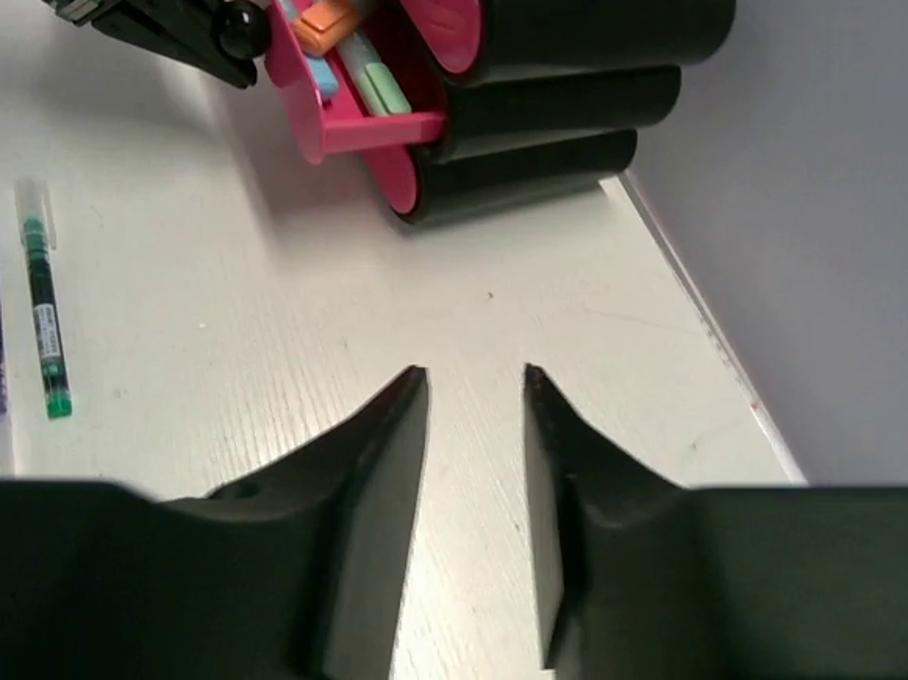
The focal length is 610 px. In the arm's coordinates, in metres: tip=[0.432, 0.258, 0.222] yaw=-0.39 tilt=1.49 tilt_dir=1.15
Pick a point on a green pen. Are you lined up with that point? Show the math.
Green pen: at (33, 204)
Where the gripper would land if lowered vertically: (337, 554)
Error right in the image ≈ -0.196 m
Error up in the image ≈ 0.166 m
Image right, in the arm's axes = (cos(yaw), sin(yaw)) = (cos(-0.39), sin(-0.39)) = (0.925, -0.380)
Image up, in the arm's axes = (-sin(yaw), cos(yaw)) = (0.380, 0.925)
Move = error right * image right + error up * image up = -0.196 * (0.925, -0.380) + 0.166 * (0.380, 0.925) = (-0.118, 0.228) m
New position = tip + move = (0.432, 0.258) + (-0.118, 0.228) = (0.314, 0.486) m
Length of the move = sqrt((-0.118)^2 + 0.228^2) = 0.257 m
Lined up (within 0.02 m)? 0.257 >= 0.02, so no
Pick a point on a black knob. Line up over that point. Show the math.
Black knob: at (241, 27)
Where the gripper would land if lowered vertically: (337, 554)
Error right in the image ≈ -0.107 m
Error up in the image ≈ 0.240 m
Image right, in the arm's axes = (cos(yaw), sin(yaw)) = (cos(-0.39), sin(-0.39)) = (0.925, -0.380)
Image up, in the arm's axes = (-sin(yaw), cos(yaw)) = (0.380, 0.925)
Move = error right * image right + error up * image up = -0.107 * (0.925, -0.380) + 0.240 * (0.380, 0.925) = (-0.008, 0.263) m
New position = tip + move = (0.432, 0.258) + (-0.008, 0.263) = (0.424, 0.521) m
Length of the move = sqrt((-0.008)^2 + 0.263^2) = 0.263 m
Already lined up (within 0.02 m)? 0.263 >= 0.02, so no
